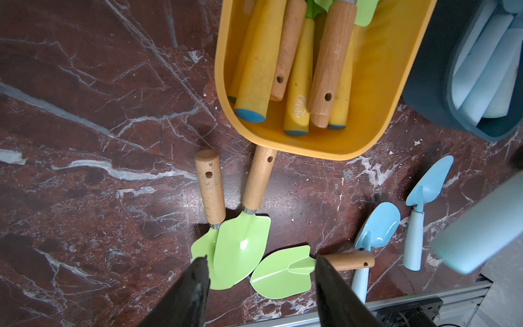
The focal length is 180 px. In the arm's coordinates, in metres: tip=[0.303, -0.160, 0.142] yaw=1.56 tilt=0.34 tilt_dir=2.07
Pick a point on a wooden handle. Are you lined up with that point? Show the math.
Wooden handle: at (207, 159)
Spot straight below the gripper: (227, 174)
Offset right in the picture ≈ -0.020 m
Offset up in the picture ≈ 0.030 m
Picture right, in the arm's axes = (cos(yaw), sin(yaw)) = (cos(1.56), sin(1.56)) = (0.011, 1.000)
Picture up, in the arm's axes = (-sin(yaw), cos(yaw)) = (-1.000, 0.011)
Move = offset right × picture right + offset up × picture up = -0.020 × (0.011, 1.000) + 0.030 × (-1.000, 0.011) = (-0.030, -0.020) m
Target = tip + move = (0.303, -0.160) + (-0.030, -0.020) = (0.273, -0.180) m
Distance to move = √((-0.030)² + (-0.020)²) = 0.036 m
Lined up (within 0.02 m)? 0.036 ≥ 0.02, so no
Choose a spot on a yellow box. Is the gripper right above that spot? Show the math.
Yellow box: at (389, 40)
Spot straight below the gripper: (227, 174)
Offset right in the picture ≈ 0.161 m
Offset up in the picture ≈ 0.130 m
Picture right, in the arm's axes = (cos(yaw), sin(yaw)) = (cos(1.56), sin(1.56)) = (0.011, 1.000)
Picture up, in the arm's axes = (-sin(yaw), cos(yaw)) = (-1.000, 0.011)
Move = offset right × picture right + offset up × picture up = 0.161 × (0.011, 1.000) + 0.130 × (-1.000, 0.011) = (-0.128, 0.162) m
Target = tip + move = (0.303, -0.160) + (-0.128, 0.162) = (0.175, 0.002) m
Distance to move = √((-0.128)² + 0.162²) = 0.206 m
Lined up (within 0.02 m)? 0.206 ≥ 0.02, so no
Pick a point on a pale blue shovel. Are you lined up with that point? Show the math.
Pale blue shovel: at (425, 191)
Spot straight below the gripper: (227, 174)
Offset right in the picture ≈ 0.327 m
Offset up in the picture ≈ -0.060 m
Picture right, in the arm's axes = (cos(yaw), sin(yaw)) = (cos(1.56), sin(1.56)) = (0.011, 1.000)
Picture up, in the arm's axes = (-sin(yaw), cos(yaw)) = (-1.000, 0.011)
Move = offset right × picture right + offset up × picture up = 0.327 × (0.011, 1.000) + (-0.060) × (-1.000, 0.011) = (0.064, 0.326) m
Target = tip + move = (0.303, -0.160) + (0.064, 0.326) = (0.367, 0.166) m
Distance to move = √(0.064² + 0.326²) = 0.332 m
Lined up (within 0.02 m)? 0.332 ≥ 0.02, so no
